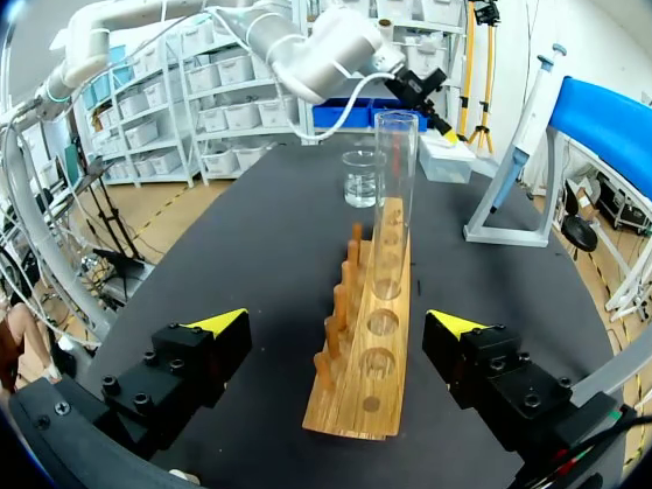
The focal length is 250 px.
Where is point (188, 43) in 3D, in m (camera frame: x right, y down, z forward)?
(-1.264, -1.726, 1.364)

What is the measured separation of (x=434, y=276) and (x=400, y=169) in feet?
0.721

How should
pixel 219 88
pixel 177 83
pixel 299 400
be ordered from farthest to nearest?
pixel 177 83
pixel 219 88
pixel 299 400

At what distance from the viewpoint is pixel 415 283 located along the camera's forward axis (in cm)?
28.4

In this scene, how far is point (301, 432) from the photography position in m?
0.166

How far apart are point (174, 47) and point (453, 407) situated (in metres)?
2.971

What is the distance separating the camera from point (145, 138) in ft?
7.370

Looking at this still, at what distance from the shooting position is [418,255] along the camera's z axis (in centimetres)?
32.1

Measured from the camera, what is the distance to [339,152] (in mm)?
643

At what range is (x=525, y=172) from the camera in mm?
1874

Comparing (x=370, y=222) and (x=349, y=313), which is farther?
(x=370, y=222)

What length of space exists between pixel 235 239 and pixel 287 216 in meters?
0.099

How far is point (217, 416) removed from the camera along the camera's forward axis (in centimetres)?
17.4

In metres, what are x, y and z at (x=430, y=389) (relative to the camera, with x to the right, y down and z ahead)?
(0.094, 0.136, 0.183)

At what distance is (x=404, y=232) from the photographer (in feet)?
0.436

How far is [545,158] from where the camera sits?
1639 millimetres

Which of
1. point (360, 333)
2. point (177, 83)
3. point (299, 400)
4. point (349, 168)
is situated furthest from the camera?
point (177, 83)

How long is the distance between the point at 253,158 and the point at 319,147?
1557 mm

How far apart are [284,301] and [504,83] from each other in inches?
99.92

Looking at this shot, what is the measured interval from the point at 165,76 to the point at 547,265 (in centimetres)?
278.6

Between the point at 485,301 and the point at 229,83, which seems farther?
the point at 229,83

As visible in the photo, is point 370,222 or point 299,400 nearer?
point 299,400

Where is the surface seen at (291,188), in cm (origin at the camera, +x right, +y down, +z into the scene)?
(-7.3, -11.4, 49.5)
